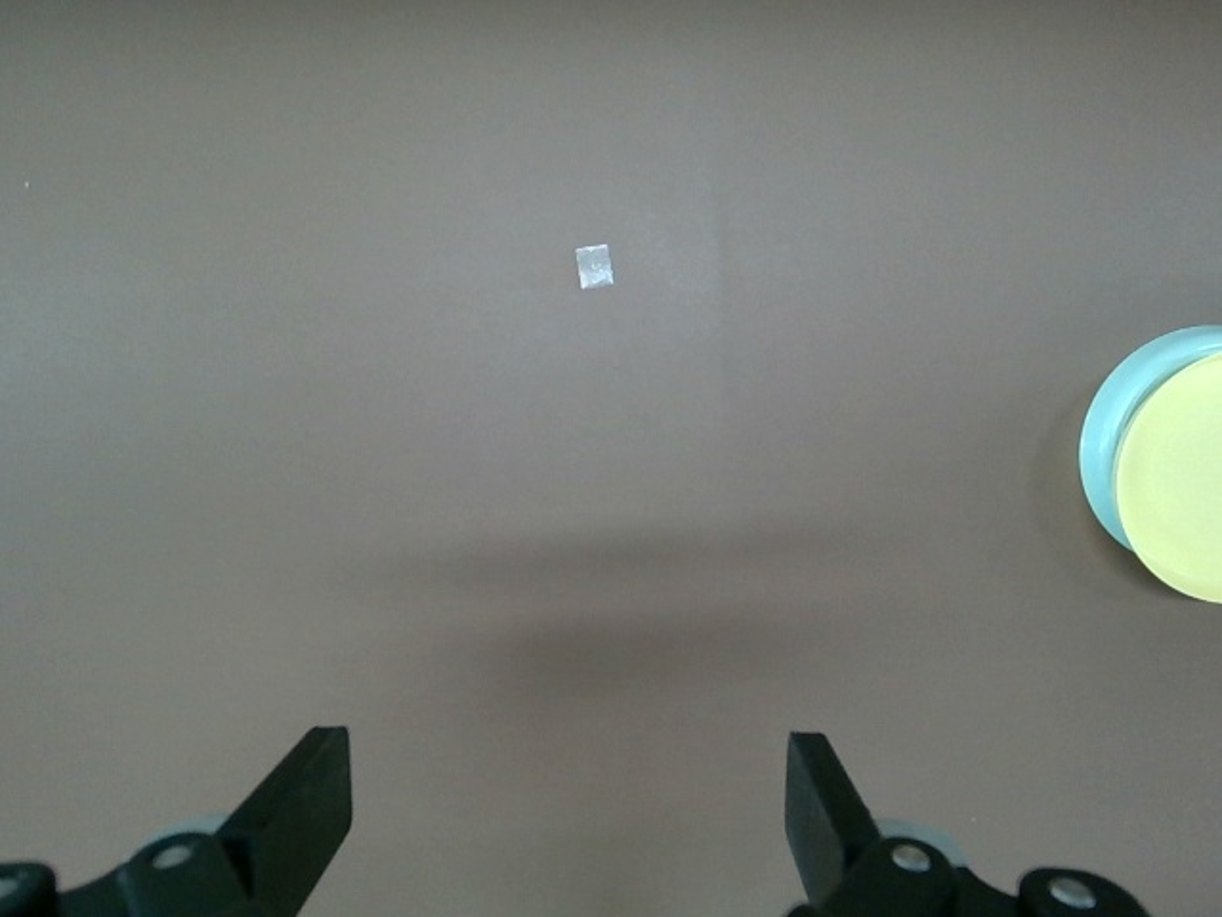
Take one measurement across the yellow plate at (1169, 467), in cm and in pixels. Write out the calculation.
Real size ≈ 14.5 cm
Opposite edges: (1168, 379), (1168, 585)
Size in pixels = 585 - 379 = 206 px
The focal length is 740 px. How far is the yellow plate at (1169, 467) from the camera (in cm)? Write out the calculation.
Distance = focal length · real size / size in pixels = 740 · 14.5 / 206 = 52.1 cm
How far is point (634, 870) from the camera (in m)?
0.59
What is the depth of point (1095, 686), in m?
0.57
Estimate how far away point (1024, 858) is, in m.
0.59
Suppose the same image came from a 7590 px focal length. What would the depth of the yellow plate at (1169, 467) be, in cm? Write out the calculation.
Distance = focal length · real size / size in pixels = 7590 · 14.5 / 206 = 534.2 cm
